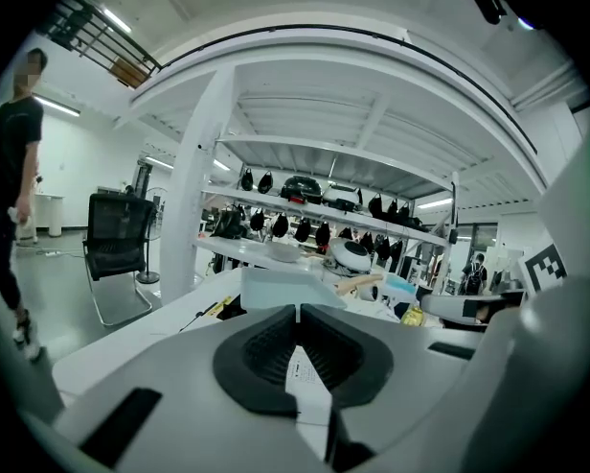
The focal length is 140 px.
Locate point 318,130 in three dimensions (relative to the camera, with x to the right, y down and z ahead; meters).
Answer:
(0.389, -1.743, 2.066)

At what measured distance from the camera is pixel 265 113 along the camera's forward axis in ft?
5.983

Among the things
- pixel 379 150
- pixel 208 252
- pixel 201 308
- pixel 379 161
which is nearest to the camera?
pixel 201 308

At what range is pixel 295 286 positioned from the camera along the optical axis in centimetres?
37.4

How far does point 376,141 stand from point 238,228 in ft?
8.007

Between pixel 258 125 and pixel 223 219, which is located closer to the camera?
pixel 223 219

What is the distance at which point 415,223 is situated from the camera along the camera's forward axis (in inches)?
34.14

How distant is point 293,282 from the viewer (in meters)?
0.383

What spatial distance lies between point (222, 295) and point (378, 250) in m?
1.480

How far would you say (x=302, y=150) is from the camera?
989mm

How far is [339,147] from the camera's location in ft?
2.747

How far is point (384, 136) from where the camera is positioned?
1732 mm

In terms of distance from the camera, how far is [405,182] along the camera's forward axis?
3.313 feet

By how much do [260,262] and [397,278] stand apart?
1140 millimetres

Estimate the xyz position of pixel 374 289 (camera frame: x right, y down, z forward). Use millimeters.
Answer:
(491, 323, 794)

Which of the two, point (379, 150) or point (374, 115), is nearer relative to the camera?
point (374, 115)

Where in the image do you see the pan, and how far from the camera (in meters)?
(274, 286), 0.352 meters

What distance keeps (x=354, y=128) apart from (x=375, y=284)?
2.173 meters
